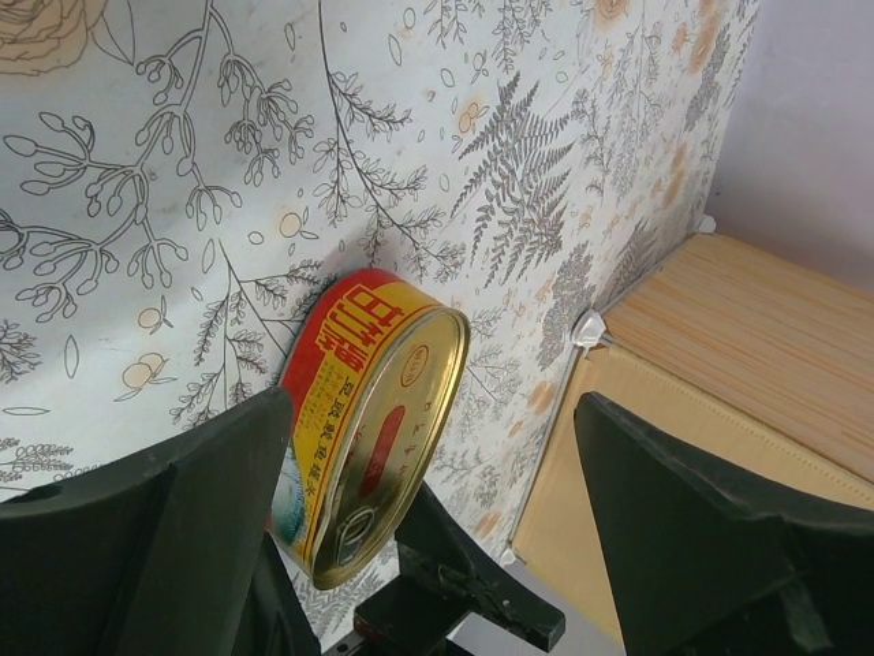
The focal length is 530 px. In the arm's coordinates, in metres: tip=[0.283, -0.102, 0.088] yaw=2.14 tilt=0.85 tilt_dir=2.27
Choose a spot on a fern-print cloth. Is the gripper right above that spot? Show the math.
Fern-print cloth: pixel (210, 157)
Spot straight below the gripper: (262, 283)
Offset right in the image ≈ -0.005 m
Offset up in the image ≈ 0.048 m
Image right, in the arm's axes = (cos(yaw), sin(yaw)) = (cos(2.14), sin(2.14)) = (-0.539, 0.842)
Image up, in the arm's axes = (-sin(yaw), cos(yaw)) = (-0.842, -0.539)
Move = offset right · image right + offset up · image up = -0.005 · (-0.539, 0.842) + 0.048 · (-0.842, -0.539) = (-0.038, -0.030) m
New position = tip + move = (0.283, -0.102) + (-0.038, -0.030) = (0.245, -0.132) m
Distance to move = √((-0.038)² + (-0.030)²) = 0.048 m
Lined up (within 0.02 m)? 0.048 ≥ 0.02, so no
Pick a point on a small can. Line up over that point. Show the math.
Small can: pixel (372, 376)
Spot straight below the gripper: (262, 283)
Offset right in the image ≈ 0.009 m
Offset up in the image ≈ -0.023 m
Image right, in the arm's axes = (cos(yaw), sin(yaw)) = (cos(2.14), sin(2.14)) = (-0.539, 0.842)
Image up, in the arm's axes = (-sin(yaw), cos(yaw)) = (-0.842, -0.539)
Move = offset right · image right + offset up · image up = 0.009 · (-0.539, 0.842) + (-0.023) · (-0.842, -0.539) = (0.015, 0.020) m
New position = tip + move = (0.283, -0.102) + (0.015, 0.020) = (0.298, -0.082) m
Distance to move = √(0.015² + 0.020²) = 0.025 m
Already lined up (within 0.02 m)? 0.025 ≥ 0.02, so no
